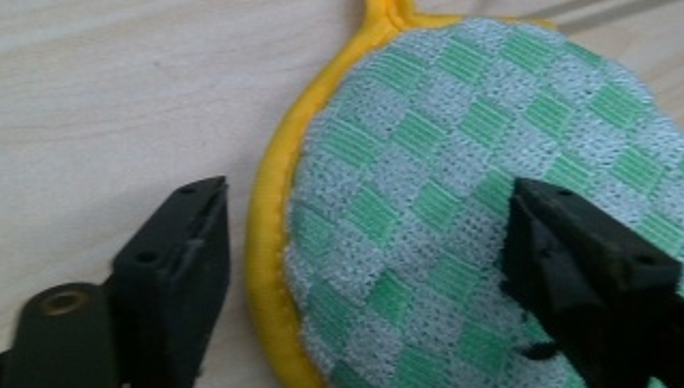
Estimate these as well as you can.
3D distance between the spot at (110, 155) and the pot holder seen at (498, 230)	10.1 centimetres
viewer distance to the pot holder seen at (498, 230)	9.0 centimetres
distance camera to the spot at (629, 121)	11.0 centimetres
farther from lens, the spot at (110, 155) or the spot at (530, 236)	the spot at (110, 155)
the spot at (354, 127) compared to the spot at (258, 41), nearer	the spot at (354, 127)
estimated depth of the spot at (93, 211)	12.2 centimetres
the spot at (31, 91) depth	12.6 centimetres
